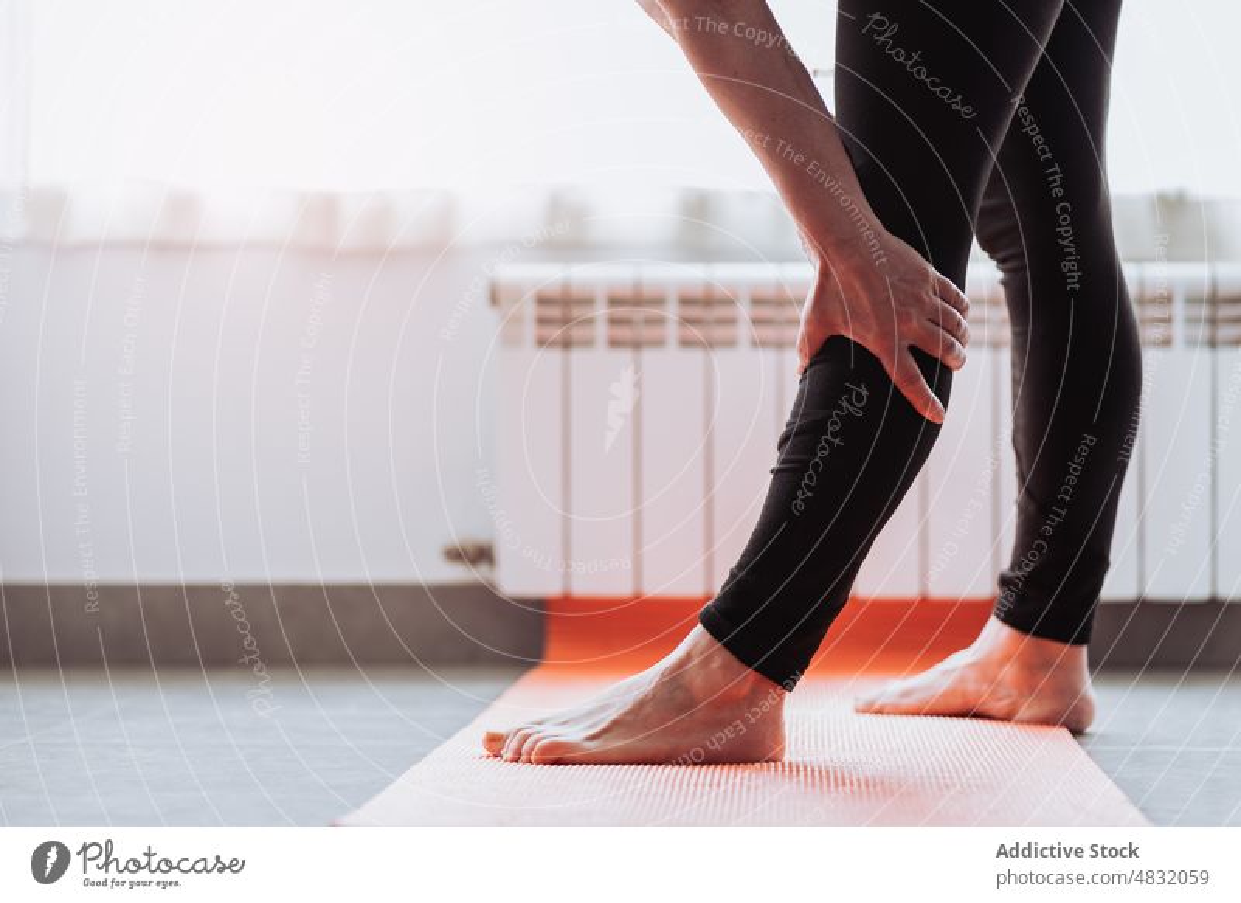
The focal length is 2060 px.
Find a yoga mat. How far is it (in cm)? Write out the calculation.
Location: (762, 795)
Edge pixels: (352, 813), (1140, 813)
Size in pixels = 1140 - 352 = 788 px
Actual size ~ 61.0 cm
Distance = focal length * actual size / size in pixels = 2060 * 61.0 / 788 = 159.5 cm
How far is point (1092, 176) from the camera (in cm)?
187.2
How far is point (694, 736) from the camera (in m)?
1.615
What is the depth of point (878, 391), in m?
1.558
